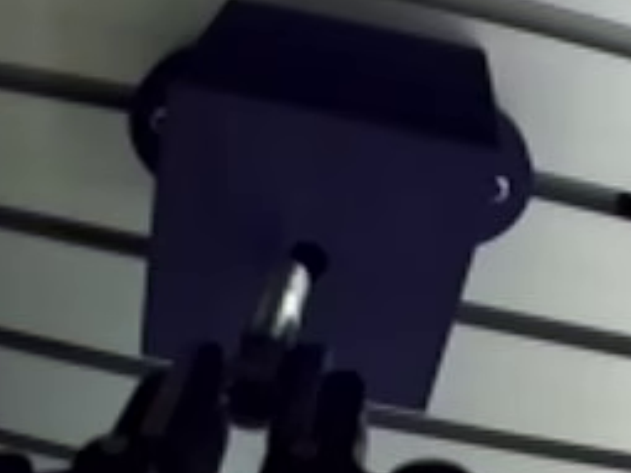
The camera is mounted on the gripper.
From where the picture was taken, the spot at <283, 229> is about 217 millimetres away.
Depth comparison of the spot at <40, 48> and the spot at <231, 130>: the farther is the spot at <40, 48>.
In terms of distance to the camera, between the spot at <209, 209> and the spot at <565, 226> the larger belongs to the spot at <565, 226>.
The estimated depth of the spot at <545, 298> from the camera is 299 millimetres.
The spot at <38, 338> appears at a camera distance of 337 millimetres.
